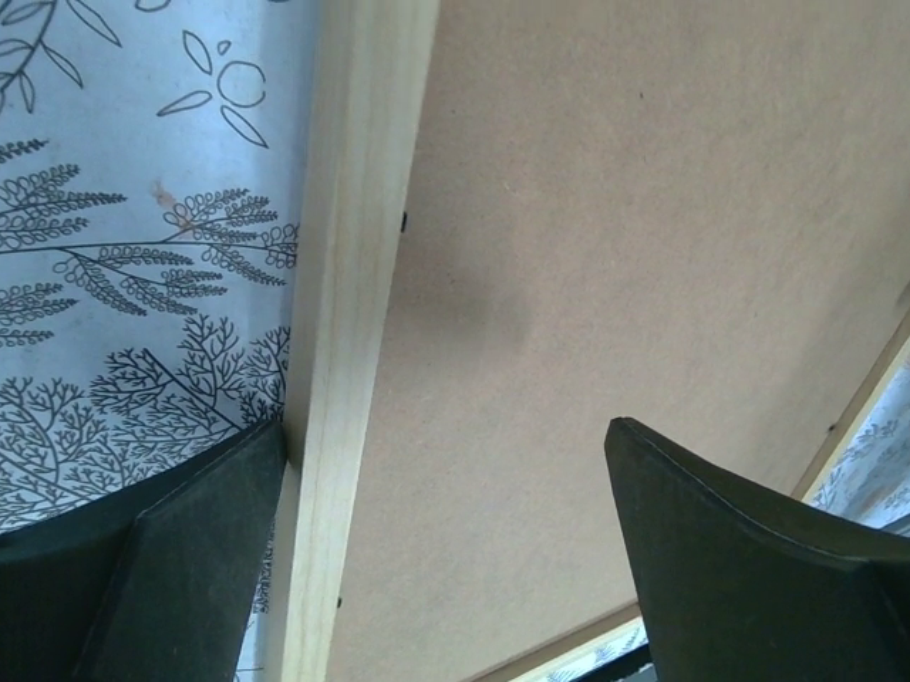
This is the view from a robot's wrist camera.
- the leaf-print cloth @ (78, 128) fingertip range: 4 inches.
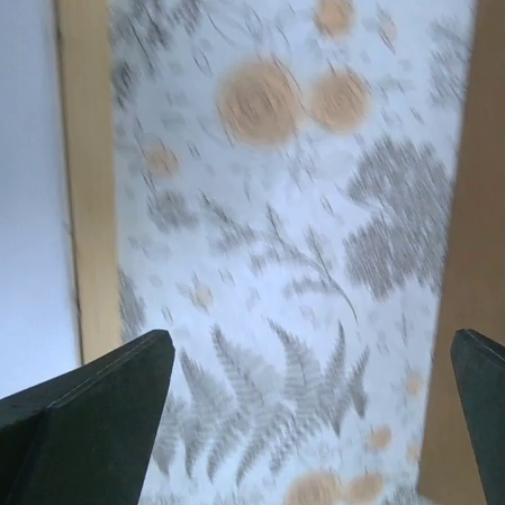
- the leaf-print cloth @ (288, 97) fingertip range: 5 inches.
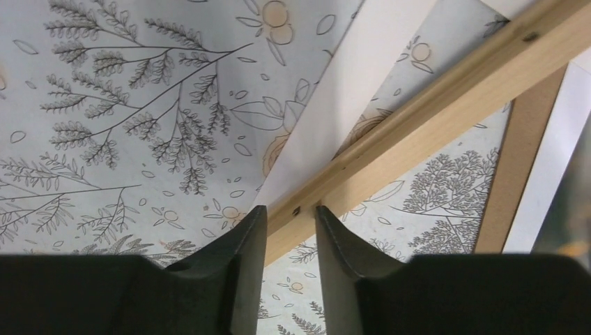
- the wooden frame bar @ (544, 38) fingertip range: 5 inches.
